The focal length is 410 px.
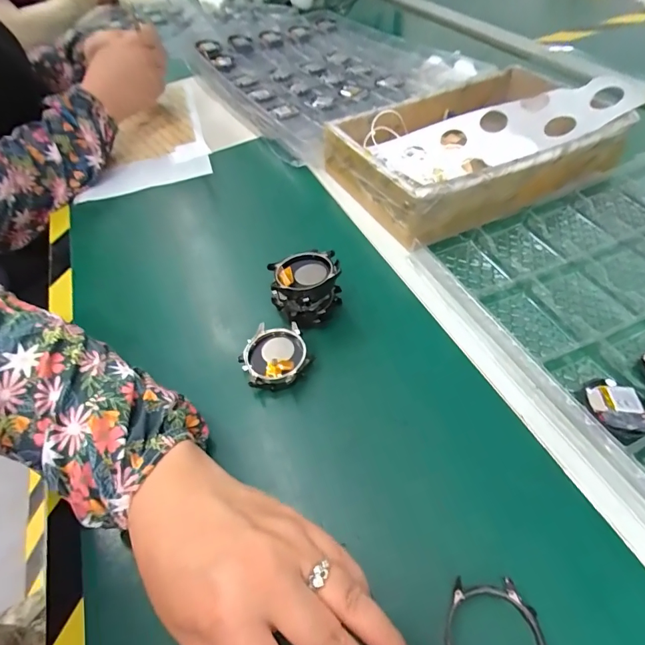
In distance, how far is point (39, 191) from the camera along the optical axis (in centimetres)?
48.2

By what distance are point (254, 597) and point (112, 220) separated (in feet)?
1.582

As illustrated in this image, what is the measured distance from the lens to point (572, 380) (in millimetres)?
291

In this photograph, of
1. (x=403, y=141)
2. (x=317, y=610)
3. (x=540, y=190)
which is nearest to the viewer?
(x=317, y=610)

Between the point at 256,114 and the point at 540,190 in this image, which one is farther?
the point at 256,114

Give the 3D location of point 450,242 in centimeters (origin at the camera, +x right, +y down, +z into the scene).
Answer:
(12.0, -7.5, 38.6)

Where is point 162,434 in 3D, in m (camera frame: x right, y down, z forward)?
(-0.092, 0.064, 0.236)

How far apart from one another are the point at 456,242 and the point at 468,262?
0.088 ft

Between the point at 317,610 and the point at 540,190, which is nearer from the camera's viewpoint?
the point at 317,610

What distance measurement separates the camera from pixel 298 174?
516mm

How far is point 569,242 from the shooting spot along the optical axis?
1.279 ft

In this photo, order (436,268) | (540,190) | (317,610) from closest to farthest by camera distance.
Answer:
1. (317,610)
2. (436,268)
3. (540,190)

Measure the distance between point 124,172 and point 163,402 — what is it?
422mm

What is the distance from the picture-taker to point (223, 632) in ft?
0.560

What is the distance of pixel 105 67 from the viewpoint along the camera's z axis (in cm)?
64.6

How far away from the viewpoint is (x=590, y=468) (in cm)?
25.2

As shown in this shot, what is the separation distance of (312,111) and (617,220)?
39.1 centimetres

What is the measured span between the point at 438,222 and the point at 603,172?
8.84 inches

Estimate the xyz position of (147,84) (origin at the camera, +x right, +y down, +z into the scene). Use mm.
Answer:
(-269, -365, 633)

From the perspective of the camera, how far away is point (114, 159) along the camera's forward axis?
0.560 m

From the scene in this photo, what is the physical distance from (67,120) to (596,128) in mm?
598

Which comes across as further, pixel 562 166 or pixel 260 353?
pixel 562 166

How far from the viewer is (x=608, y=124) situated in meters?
0.411
